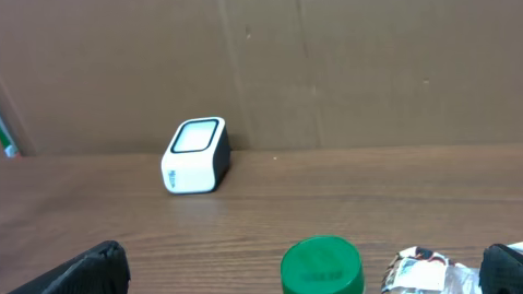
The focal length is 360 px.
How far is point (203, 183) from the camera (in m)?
0.57
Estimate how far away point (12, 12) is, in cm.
73.8
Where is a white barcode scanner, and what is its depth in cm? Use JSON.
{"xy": [195, 163], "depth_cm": 56.5}
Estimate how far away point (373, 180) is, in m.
0.54
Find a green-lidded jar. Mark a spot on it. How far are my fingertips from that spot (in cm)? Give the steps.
Where the fingertips would meet: pixel (311, 261), depth ≈ 9.5 cm
Green-lidded jar: pixel (323, 286), depth ≈ 25.7 cm
Forward = object depth - fingertip depth = 25.7 - 9.5 = 16.2 cm
Right of the fingertips ≈ 0.8 cm
Down from the fingertips ≈ 7.9 cm
Distance = √(forward² + right² + down²) = √(16.2² + 0.8² + 7.9²) = 18.0 cm
